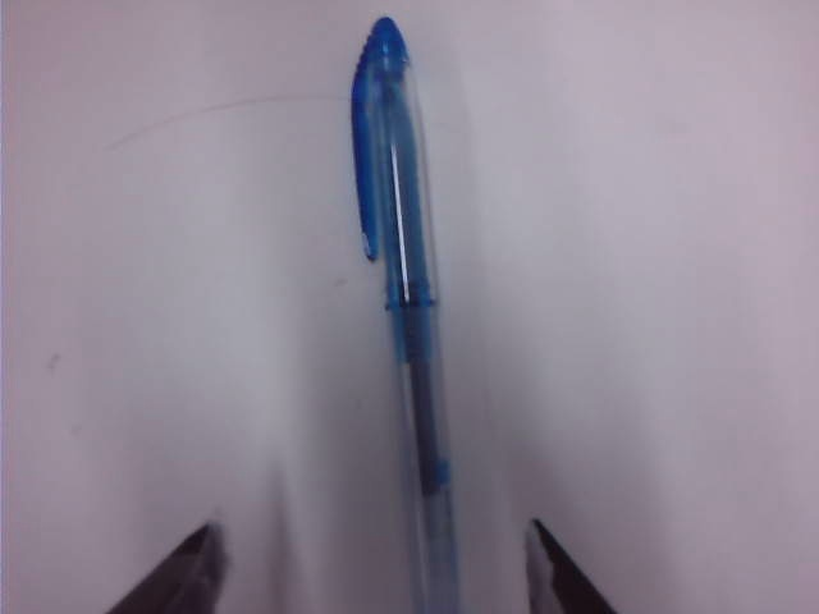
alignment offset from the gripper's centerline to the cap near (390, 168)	right 0.1 cm, then up 3.7 cm
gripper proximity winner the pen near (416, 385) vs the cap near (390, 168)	pen
